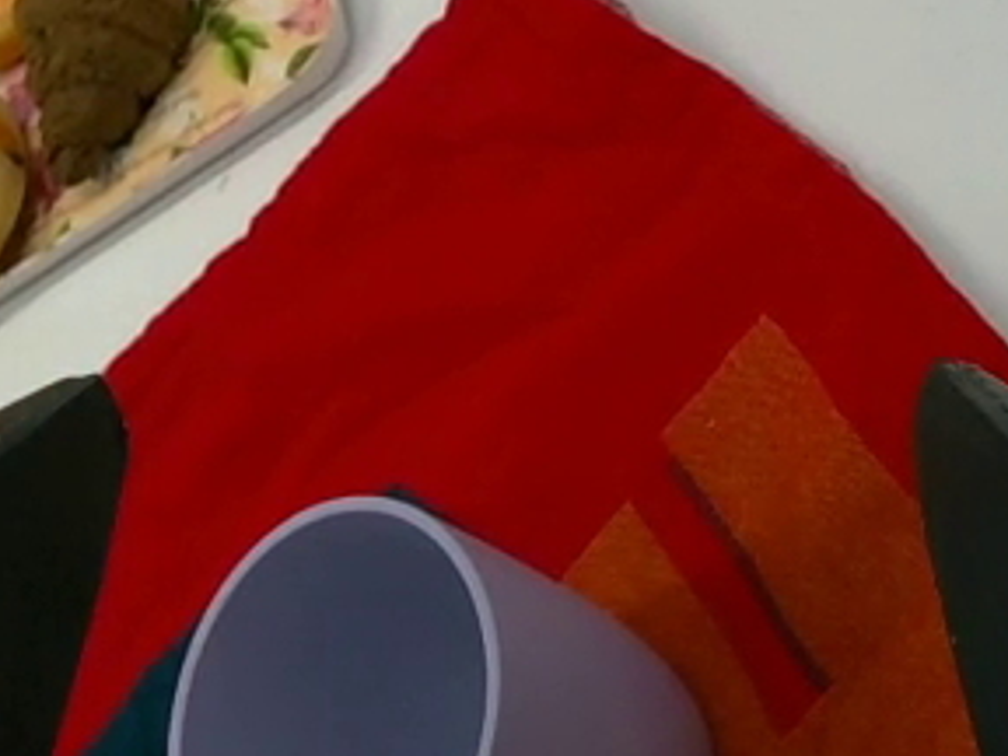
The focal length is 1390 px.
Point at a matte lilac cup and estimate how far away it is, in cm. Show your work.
Location: (421, 743)
Edge pixels: (168, 736), (688, 695)
Size in the image = sqrt((688 - 168)^2 + (736 - 695)^2) = 522 px
Real size: about 10.6 cm
Distance = focal length * real size / size in the image = 1390 * 10.6 / 522 = 28.2 cm
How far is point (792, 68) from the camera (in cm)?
37.3
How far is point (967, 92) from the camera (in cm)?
34.2
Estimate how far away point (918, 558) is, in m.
0.294
